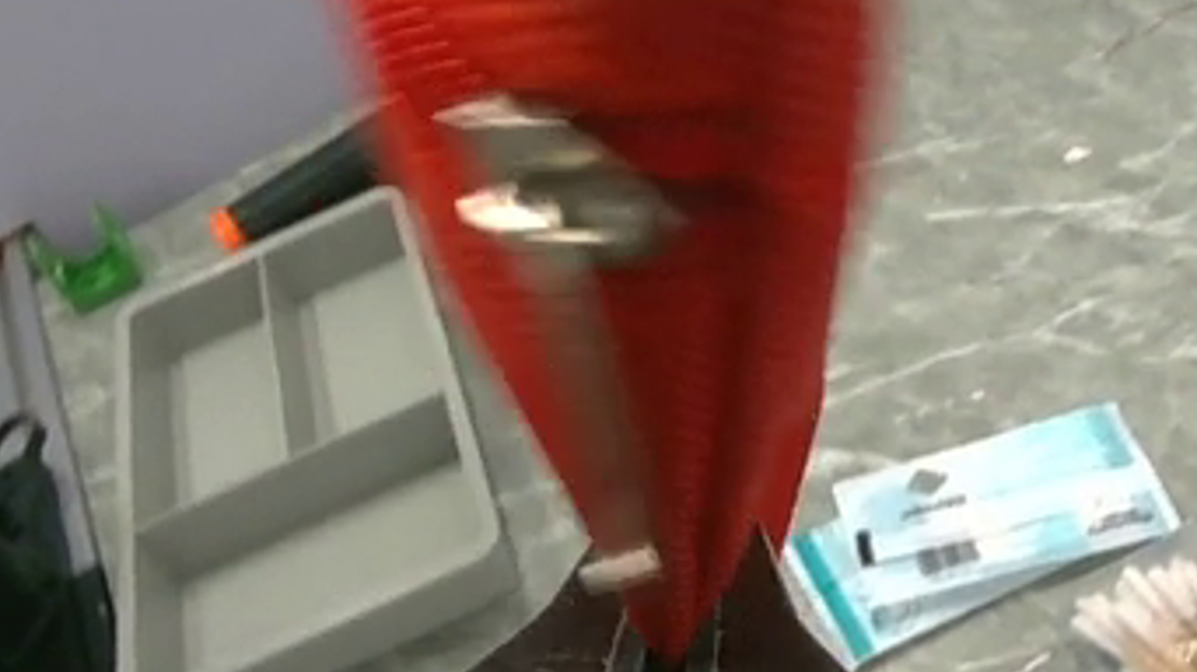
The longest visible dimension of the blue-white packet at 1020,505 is 10.3 centimetres.
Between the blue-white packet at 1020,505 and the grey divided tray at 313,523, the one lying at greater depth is the grey divided tray.
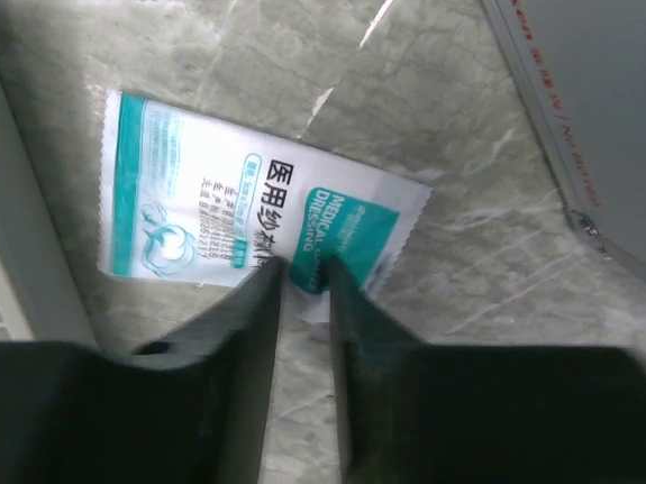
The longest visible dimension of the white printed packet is 9.8 centimetres.
